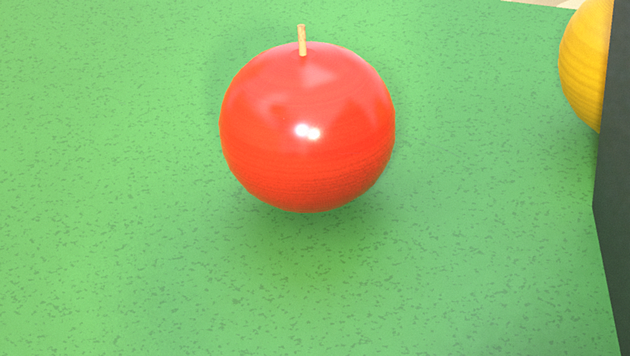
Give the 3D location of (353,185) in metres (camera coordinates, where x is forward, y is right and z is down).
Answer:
(0.361, 0.012, 0.002)

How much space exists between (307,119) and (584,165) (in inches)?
4.40

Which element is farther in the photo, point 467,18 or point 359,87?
point 467,18

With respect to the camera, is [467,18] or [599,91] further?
[467,18]

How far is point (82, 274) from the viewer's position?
1.184 ft

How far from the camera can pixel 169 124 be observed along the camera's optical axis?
17.23 inches

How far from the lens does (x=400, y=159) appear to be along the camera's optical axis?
16.08 inches

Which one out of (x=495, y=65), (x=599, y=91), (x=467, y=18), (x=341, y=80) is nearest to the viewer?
(x=341, y=80)

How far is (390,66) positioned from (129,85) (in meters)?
0.109

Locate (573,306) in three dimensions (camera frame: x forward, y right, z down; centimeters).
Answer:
(33.6, 7.8, 3.9)

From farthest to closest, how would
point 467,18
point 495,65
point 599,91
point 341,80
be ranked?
1. point 467,18
2. point 495,65
3. point 599,91
4. point 341,80

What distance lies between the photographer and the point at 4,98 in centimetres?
46.2

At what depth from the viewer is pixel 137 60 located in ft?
1.589

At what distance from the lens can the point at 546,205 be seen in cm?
38.0

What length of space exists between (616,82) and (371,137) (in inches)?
3.04

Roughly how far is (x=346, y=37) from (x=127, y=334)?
204 millimetres

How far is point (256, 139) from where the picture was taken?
35.3cm

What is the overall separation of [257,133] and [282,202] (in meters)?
0.026

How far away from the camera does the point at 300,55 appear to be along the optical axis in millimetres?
361

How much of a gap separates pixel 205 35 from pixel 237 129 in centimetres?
15.4

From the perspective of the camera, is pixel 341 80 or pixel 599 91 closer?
pixel 341 80

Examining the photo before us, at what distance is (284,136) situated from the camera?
13.73 inches

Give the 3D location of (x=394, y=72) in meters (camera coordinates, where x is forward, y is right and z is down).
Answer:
(0.464, 0.033, -0.044)
